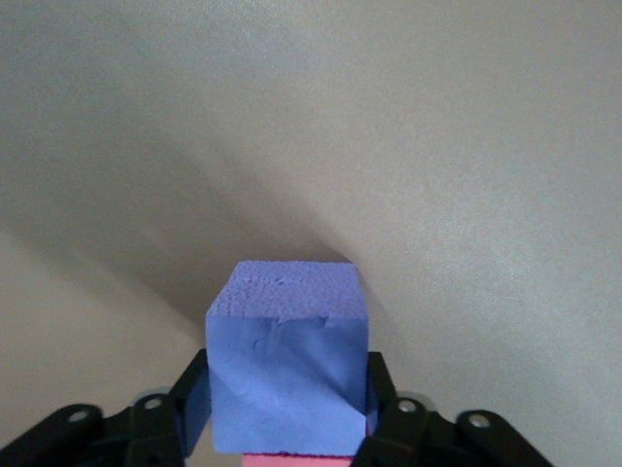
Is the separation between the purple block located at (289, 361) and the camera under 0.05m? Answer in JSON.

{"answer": false}

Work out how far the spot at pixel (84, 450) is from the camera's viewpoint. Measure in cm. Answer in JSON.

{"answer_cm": 9.9}

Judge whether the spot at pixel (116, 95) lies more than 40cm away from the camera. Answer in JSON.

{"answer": false}

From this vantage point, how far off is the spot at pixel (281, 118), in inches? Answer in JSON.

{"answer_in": 6.7}

